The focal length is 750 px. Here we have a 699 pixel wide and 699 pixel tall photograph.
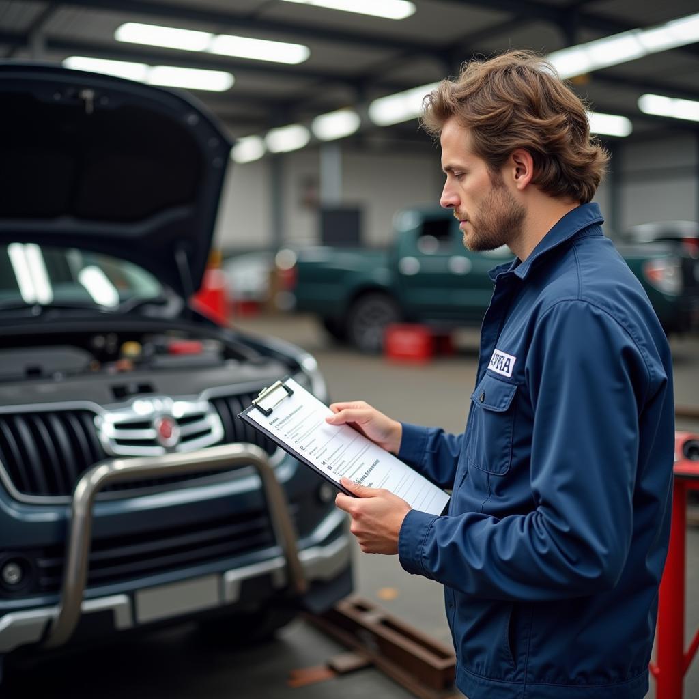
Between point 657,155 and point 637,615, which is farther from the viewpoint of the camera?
point 657,155

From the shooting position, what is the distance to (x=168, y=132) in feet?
9.98

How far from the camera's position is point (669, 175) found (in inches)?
179

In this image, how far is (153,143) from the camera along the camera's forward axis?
3.11m

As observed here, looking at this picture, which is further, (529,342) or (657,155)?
(657,155)

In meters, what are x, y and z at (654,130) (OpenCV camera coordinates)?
(1.40, -1.01, 3.46)

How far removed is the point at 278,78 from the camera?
47.1 ft

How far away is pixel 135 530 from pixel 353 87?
13.4 m

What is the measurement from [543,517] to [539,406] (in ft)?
0.54

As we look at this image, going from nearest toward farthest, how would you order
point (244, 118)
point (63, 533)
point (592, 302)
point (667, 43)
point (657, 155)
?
point (592, 302), point (63, 533), point (667, 43), point (657, 155), point (244, 118)

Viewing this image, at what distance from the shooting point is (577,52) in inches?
169

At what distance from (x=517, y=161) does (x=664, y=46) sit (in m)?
1.97

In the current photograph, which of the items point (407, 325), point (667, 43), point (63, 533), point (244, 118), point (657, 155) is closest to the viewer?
point (63, 533)

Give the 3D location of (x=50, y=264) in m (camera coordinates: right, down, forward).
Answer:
(-1.35, -0.38, 3.40)

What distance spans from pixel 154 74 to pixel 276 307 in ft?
20.2

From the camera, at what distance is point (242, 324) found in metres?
15.2

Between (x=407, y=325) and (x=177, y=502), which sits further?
(x=407, y=325)

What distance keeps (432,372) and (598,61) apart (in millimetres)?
5340

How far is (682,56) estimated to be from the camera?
279cm

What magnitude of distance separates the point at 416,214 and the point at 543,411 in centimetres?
890

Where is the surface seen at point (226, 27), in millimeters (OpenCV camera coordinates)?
(-1641, -4311, 10078)

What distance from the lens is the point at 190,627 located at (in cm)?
309

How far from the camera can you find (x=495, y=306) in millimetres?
1392
